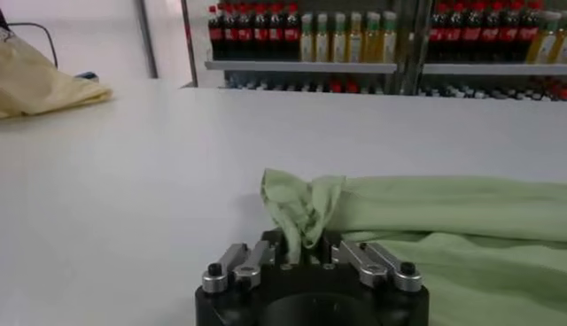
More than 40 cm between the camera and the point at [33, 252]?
Nope
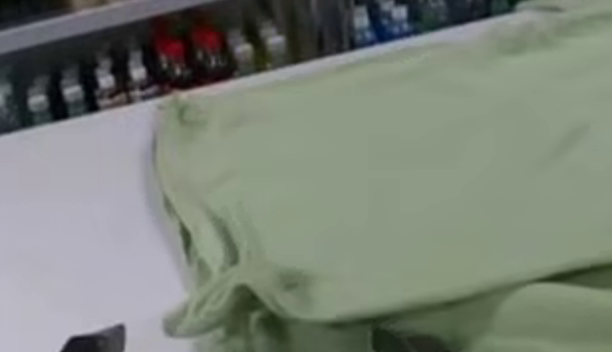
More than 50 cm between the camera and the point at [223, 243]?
Nope
